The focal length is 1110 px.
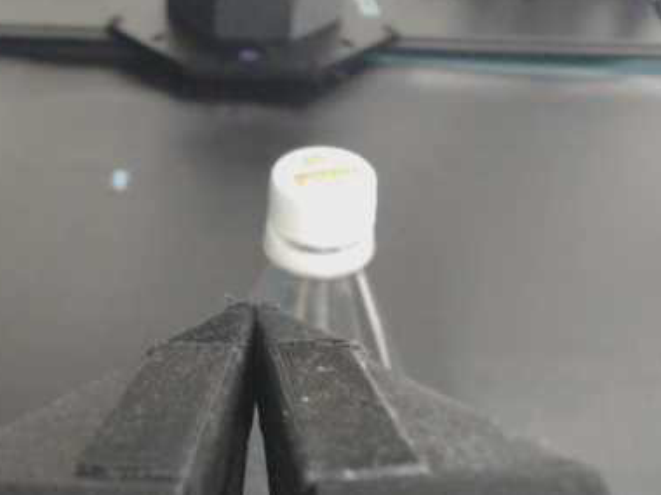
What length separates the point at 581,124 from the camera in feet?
2.417

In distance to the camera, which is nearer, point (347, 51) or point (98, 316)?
point (98, 316)

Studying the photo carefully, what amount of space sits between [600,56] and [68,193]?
1.297ft

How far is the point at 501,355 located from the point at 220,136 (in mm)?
253

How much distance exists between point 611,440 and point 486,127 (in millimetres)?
290

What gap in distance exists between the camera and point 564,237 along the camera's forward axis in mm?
619

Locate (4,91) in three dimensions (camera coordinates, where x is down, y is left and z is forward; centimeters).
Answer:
(-10.5, 21.7, 72.9)

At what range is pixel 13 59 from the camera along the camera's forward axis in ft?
2.529

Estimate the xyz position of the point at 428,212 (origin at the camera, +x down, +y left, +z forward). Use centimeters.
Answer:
(-2.0, -5.5, 63.2)

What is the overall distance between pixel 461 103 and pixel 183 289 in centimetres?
28.0

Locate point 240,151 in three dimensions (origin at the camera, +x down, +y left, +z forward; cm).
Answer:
(-5.8, 5.5, 67.6)

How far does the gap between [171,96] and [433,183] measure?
193 millimetres

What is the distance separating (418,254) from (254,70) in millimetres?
195

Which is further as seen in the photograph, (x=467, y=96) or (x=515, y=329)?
(x=467, y=96)

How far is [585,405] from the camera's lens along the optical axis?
50.2cm

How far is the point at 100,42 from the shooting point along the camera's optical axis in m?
0.763

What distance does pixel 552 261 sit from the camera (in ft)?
1.961

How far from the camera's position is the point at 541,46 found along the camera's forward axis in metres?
0.802

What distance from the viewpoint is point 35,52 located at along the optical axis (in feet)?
2.562

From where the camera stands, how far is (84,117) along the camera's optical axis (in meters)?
0.704
